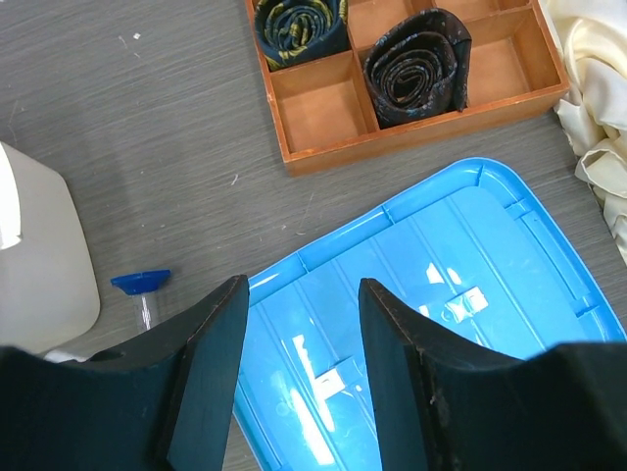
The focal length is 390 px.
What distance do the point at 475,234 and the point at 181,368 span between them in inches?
13.46

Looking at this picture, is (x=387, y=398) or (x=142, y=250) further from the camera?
(x=142, y=250)

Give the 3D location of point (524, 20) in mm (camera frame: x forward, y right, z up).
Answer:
(358, 204, 207)

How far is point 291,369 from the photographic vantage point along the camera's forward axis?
1.168 feet

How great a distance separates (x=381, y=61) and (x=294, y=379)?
0.299 meters

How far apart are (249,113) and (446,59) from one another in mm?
200

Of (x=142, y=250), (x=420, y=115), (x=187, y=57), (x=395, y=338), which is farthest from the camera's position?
(x=187, y=57)

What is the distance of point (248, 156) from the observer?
402mm

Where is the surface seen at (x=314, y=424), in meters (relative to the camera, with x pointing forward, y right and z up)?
(0.347, 0.006, -0.167)

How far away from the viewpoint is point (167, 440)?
68mm

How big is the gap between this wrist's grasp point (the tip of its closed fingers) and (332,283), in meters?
0.220

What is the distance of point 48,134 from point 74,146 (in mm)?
36

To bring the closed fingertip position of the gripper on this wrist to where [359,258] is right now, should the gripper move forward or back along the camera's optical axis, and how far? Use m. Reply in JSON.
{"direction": "forward", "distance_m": 0.219}

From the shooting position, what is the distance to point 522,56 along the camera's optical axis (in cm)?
37.4

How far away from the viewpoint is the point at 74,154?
0.418 metres

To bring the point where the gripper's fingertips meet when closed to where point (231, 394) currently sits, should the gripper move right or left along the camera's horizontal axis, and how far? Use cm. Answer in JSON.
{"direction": "left", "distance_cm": 2.2}

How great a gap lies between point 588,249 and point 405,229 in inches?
6.81

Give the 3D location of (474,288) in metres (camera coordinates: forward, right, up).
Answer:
(0.353, 0.153, -0.045)

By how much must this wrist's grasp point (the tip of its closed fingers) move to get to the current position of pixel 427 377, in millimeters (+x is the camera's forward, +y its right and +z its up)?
(-85, 22, -5)

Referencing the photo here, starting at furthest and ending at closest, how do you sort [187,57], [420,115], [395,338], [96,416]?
[187,57]
[420,115]
[395,338]
[96,416]

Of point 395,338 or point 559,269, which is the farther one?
point 559,269

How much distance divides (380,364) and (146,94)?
1.385 ft

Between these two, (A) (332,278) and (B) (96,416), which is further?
(A) (332,278)

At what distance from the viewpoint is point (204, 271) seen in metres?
0.387

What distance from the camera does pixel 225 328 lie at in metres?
0.110

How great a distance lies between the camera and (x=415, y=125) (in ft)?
1.114

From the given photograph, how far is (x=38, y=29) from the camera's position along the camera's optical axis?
447 millimetres
